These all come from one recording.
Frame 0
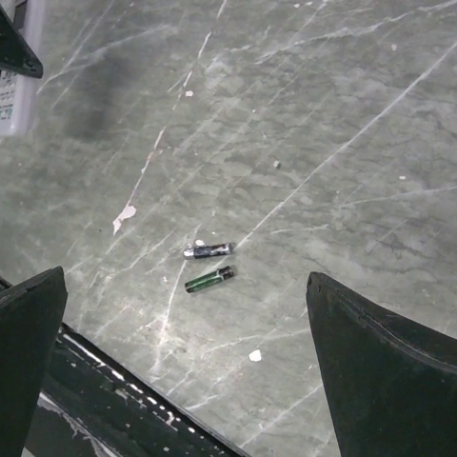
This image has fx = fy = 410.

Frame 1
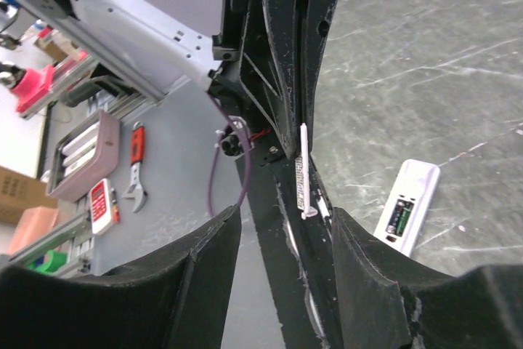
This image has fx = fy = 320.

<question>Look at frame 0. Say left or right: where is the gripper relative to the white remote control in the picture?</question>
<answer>Right</answer>
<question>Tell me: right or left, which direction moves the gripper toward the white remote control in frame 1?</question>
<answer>Right</answer>
